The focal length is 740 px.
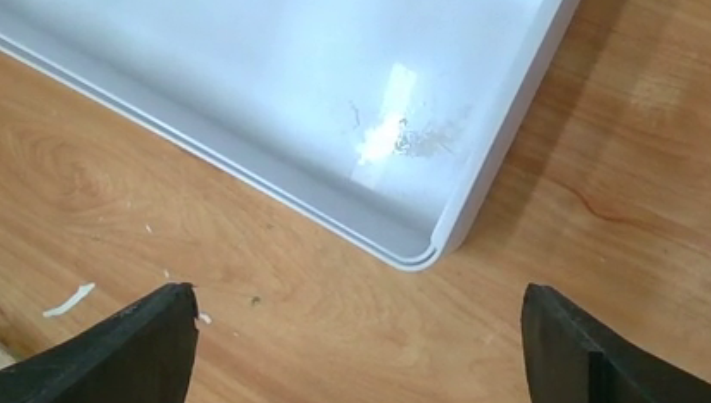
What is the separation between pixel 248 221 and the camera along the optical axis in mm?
311

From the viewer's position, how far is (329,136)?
293mm

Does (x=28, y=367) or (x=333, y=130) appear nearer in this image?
(x=28, y=367)

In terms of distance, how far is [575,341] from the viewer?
107 mm

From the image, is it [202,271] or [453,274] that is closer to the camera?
[453,274]

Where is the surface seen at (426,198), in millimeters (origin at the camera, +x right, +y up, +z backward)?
(27, 1, -281)

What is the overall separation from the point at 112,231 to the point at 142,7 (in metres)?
0.10

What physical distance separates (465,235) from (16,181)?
0.21 metres

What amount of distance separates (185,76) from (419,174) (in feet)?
0.36

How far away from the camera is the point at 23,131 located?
0.35 meters

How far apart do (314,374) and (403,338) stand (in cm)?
4.2

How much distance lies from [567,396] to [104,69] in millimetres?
262

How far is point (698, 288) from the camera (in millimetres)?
252

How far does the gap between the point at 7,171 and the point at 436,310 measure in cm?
21.4

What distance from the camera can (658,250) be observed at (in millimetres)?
255

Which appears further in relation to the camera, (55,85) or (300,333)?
(55,85)

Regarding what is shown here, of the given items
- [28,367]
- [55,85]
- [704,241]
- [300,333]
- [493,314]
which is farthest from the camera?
[55,85]

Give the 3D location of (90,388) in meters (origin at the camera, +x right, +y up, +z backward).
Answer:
(-0.034, -0.024, -0.098)

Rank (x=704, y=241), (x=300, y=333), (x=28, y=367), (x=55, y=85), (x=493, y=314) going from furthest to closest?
1. (x=55, y=85)
2. (x=300, y=333)
3. (x=493, y=314)
4. (x=704, y=241)
5. (x=28, y=367)

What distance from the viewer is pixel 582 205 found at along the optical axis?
10.37 inches

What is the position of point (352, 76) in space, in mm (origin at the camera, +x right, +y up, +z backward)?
(-1, 48, -288)

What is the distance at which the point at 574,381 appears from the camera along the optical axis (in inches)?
4.12

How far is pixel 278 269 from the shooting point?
30.7cm
